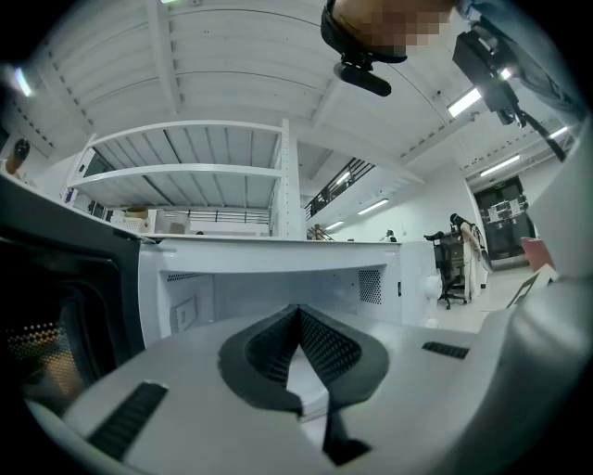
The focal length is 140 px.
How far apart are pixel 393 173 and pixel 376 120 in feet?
4.150

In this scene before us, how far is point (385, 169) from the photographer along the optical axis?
7.593 ft

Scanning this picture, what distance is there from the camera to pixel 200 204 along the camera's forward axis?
1.107 meters

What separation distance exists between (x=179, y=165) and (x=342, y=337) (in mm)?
995

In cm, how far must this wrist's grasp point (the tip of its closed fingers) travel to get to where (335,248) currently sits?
7.0

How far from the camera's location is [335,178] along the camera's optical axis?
487.1 cm

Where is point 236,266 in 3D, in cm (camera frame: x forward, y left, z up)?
(11.5, 5.2, -2.5)

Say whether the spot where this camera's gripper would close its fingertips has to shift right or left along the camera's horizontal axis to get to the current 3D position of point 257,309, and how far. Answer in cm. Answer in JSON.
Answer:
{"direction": "left", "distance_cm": 11.3}

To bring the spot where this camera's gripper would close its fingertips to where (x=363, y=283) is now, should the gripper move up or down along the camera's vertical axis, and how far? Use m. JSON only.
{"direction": "down", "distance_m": 0.026}

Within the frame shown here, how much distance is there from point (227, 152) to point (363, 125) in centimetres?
199.7

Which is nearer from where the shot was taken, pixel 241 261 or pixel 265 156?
pixel 241 261

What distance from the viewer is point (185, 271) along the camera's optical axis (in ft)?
0.324

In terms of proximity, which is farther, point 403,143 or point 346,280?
point 403,143

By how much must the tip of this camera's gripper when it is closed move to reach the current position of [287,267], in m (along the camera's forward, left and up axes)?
(0.021, 0.017, 0.025)

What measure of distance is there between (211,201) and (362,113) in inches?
88.05

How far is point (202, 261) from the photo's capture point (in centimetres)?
10.5

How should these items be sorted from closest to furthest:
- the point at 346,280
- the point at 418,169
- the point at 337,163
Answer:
the point at 346,280, the point at 418,169, the point at 337,163

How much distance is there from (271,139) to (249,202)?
0.555 metres

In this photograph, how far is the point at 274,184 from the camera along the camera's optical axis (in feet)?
3.024

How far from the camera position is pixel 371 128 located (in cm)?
170.9

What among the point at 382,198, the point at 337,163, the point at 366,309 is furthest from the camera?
the point at 337,163

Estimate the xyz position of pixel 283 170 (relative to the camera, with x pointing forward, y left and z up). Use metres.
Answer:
(0.795, 0.083, 0.411)

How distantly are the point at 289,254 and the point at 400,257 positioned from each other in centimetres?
18.6

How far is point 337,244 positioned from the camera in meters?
0.155

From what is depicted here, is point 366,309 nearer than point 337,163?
Yes

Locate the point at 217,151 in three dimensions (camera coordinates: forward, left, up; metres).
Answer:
(1.009, 0.689, 0.752)

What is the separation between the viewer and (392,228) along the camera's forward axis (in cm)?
358.9
